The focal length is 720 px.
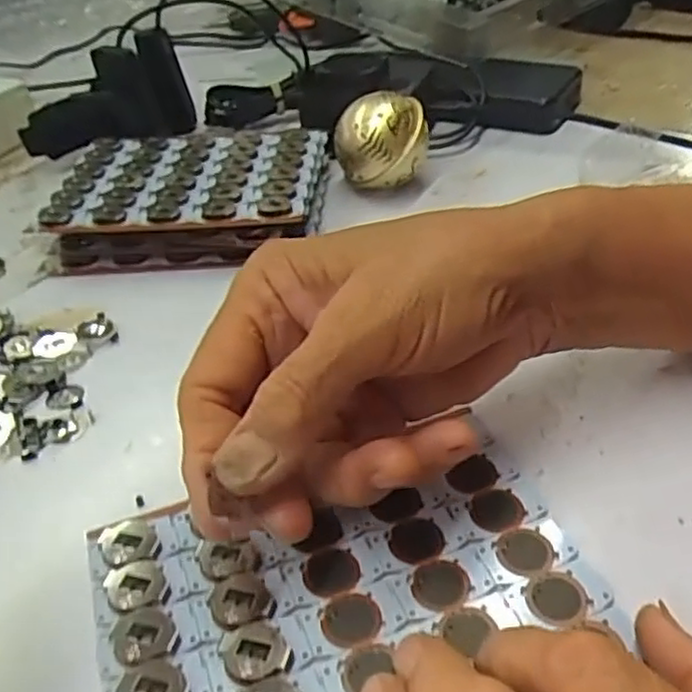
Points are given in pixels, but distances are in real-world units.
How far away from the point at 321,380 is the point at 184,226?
0.665 feet

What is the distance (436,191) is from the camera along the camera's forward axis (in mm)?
438

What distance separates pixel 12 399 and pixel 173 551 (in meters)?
0.119

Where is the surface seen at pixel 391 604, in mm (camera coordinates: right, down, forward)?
(14, 80, 222)

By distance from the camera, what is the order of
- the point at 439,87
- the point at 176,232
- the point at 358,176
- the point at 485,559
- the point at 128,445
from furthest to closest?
the point at 439,87, the point at 358,176, the point at 176,232, the point at 128,445, the point at 485,559

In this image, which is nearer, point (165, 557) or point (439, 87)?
point (165, 557)

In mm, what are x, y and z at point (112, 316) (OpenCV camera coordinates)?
(-117, -15, 359)

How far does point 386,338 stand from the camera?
7.94 inches

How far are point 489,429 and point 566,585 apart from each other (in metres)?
0.069

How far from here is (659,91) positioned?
0.535 m

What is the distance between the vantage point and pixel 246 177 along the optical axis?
1.329 feet

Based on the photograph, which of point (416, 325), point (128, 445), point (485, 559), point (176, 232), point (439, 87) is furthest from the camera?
point (439, 87)

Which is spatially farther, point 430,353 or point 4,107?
point 4,107

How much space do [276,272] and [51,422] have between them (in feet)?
0.453

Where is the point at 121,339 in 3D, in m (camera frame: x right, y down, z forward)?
(-0.108, -0.003, 0.344)

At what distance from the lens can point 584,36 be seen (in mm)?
628

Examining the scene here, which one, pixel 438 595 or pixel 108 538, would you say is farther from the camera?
pixel 108 538

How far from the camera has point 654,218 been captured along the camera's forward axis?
0.830ft

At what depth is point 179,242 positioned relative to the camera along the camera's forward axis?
38.1cm

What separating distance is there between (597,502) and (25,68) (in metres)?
0.675

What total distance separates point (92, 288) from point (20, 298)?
3.6cm

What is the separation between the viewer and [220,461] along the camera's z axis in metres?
0.206

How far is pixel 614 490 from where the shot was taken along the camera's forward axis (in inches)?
9.91
